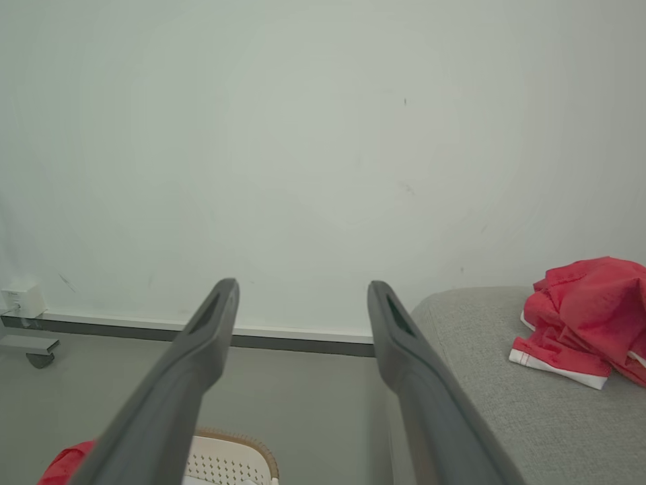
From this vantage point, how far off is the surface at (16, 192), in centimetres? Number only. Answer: 78
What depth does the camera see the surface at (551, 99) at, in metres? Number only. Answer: 0.60
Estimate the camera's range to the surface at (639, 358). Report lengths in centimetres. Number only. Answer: 26
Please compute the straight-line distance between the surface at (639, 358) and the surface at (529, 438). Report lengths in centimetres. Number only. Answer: 11
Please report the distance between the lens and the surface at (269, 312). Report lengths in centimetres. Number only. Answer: 83
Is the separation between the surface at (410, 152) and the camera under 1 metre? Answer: yep
